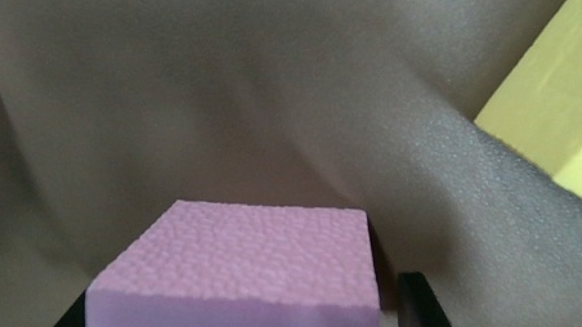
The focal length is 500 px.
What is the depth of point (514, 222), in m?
0.145
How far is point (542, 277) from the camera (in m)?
0.145
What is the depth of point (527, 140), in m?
0.107
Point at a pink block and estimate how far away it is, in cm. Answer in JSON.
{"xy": [241, 305], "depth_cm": 9.2}
